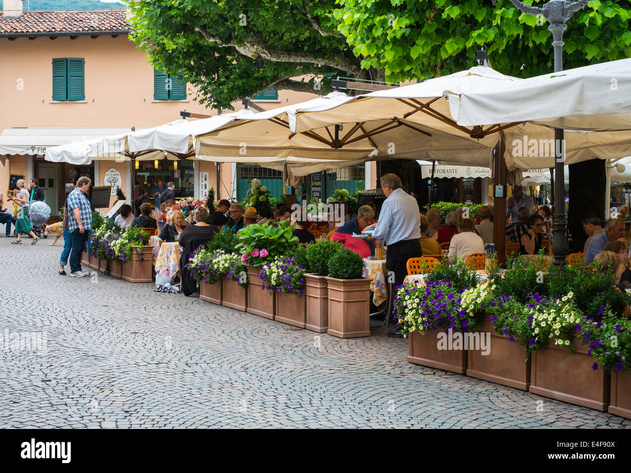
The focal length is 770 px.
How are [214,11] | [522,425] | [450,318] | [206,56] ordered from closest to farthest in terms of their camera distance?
[522,425] < [450,318] < [214,11] < [206,56]

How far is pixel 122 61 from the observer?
29.4 meters

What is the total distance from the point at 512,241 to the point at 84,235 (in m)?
7.86

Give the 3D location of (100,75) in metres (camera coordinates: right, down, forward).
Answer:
(-8.22, -6.15, 29.56)

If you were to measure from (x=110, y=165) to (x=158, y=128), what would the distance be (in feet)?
58.8

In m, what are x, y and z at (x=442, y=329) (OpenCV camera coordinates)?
(1.15, 0.84, 6.98)

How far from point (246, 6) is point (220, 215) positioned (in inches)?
189

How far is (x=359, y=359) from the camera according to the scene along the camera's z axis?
24.4 feet

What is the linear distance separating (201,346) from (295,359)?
3.81ft

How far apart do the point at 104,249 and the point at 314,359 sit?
839 cm

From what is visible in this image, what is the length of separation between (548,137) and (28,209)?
58.2 ft

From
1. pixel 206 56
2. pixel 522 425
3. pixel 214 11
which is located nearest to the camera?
pixel 522 425

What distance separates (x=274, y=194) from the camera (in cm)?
2890

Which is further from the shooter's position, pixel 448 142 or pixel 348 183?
pixel 348 183

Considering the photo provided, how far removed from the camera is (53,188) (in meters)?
30.0

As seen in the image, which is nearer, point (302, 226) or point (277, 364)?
point (277, 364)

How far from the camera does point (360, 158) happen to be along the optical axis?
14.7m

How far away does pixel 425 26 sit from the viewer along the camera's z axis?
11.8 meters

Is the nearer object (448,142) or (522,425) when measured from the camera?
(522,425)

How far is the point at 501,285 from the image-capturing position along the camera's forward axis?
6492 millimetres

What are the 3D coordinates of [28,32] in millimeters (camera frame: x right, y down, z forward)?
(-10804, -7679, 29110)

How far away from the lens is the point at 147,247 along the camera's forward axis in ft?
45.3

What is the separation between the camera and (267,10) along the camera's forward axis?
1630 cm
